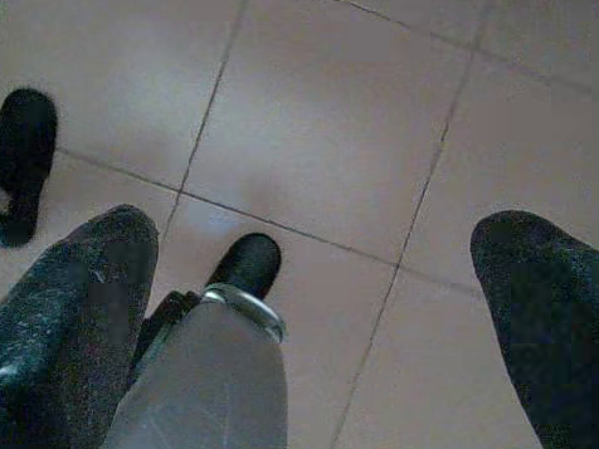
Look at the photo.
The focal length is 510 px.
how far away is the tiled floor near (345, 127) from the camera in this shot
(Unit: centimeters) 64.8 cm
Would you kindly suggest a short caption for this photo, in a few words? Looking down at the floor
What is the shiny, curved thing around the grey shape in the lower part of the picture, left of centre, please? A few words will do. A silver-coloured metallic band
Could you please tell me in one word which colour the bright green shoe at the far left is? Black
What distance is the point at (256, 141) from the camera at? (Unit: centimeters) 64.6 cm
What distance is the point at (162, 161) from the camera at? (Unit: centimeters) 64.4 cm
